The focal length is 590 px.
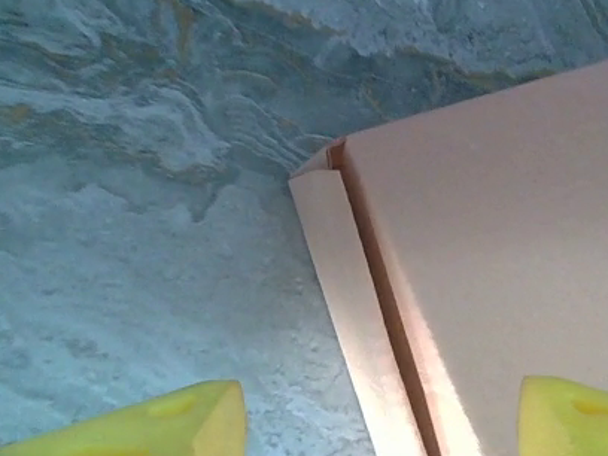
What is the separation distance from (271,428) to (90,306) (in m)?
0.059

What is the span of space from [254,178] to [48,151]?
53 mm

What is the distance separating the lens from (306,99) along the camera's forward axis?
0.572 ft

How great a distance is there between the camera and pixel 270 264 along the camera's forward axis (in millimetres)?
170

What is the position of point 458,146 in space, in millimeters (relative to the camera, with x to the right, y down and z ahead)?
(37, -19, 136)

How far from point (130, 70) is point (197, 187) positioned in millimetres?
36

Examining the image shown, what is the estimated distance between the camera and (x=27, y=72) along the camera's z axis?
155 millimetres

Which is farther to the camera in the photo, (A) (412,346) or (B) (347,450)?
(B) (347,450)

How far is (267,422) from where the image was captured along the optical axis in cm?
16.9

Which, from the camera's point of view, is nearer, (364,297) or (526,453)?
(526,453)

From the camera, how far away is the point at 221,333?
0.166 meters

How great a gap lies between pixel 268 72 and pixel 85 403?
10.1 centimetres

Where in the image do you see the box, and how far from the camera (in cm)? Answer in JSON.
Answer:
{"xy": [587, 237], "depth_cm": 13.7}

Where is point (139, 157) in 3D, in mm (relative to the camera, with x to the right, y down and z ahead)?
(-44, -19, 162)

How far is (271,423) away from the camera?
0.555 feet

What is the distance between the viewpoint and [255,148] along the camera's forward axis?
17.0cm

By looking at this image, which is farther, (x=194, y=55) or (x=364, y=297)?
(x=194, y=55)

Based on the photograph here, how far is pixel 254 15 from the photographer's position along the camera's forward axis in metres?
0.171
